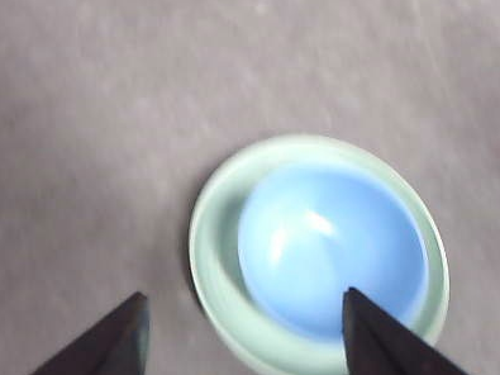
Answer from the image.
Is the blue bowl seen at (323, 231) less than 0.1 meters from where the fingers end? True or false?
False.
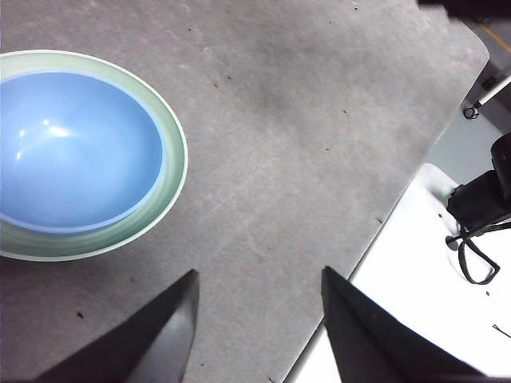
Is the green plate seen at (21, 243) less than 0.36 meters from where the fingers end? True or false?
True.
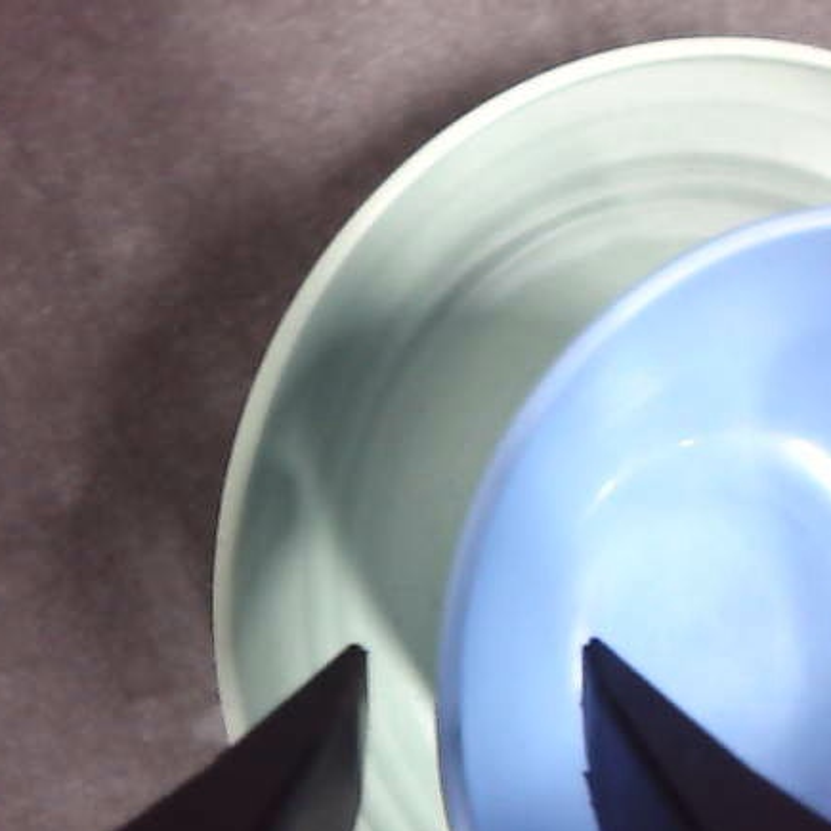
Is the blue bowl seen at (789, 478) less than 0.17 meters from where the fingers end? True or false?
True.
